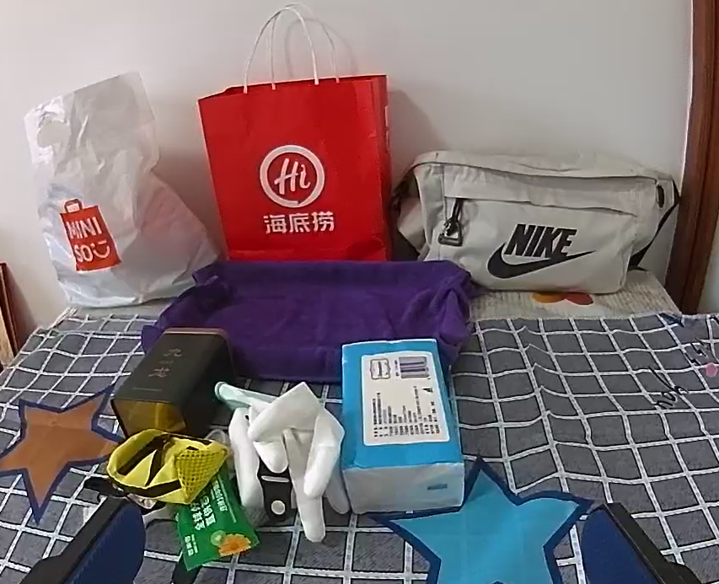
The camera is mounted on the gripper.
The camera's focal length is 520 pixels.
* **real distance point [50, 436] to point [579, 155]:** 78.6 cm.
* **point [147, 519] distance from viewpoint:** 37.1 cm.
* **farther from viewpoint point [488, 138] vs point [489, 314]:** Point [488, 138].
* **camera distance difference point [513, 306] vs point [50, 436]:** 17.9 cm.
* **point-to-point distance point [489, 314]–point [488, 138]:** 28.2 cm.
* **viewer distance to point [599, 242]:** 63.2 cm.
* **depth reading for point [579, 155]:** 71.2 cm.
